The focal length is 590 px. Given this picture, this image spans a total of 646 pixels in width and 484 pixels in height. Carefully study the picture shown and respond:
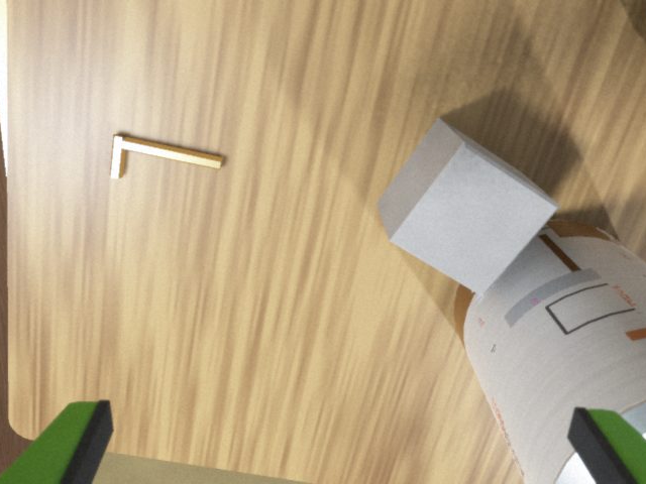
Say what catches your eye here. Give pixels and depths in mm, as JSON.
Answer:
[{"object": "can", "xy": [594, 354], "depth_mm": 159}, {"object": "cube", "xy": [462, 208], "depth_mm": 190}, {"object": "hex key", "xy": [156, 151], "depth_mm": 214}]

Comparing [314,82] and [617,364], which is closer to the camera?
[617,364]

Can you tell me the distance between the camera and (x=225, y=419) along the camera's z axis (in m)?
0.270

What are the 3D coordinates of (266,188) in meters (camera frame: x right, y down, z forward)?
(-0.022, -0.021, 0.226)

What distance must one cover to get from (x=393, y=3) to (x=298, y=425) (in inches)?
7.29

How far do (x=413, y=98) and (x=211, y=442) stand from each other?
181mm

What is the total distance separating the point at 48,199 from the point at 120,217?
2.8cm

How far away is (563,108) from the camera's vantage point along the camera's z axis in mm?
218

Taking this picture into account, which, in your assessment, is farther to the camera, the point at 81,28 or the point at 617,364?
the point at 81,28

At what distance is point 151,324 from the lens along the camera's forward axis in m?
0.249

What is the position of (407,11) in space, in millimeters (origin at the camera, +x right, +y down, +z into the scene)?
(29, -79, 203)

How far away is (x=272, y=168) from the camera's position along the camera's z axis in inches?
8.79

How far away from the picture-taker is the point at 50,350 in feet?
0.829

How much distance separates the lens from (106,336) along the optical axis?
0.822ft

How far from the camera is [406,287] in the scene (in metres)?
0.246

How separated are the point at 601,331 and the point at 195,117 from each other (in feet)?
0.494

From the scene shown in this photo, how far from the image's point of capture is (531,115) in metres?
0.219

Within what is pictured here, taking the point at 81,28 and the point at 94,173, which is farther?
the point at 94,173
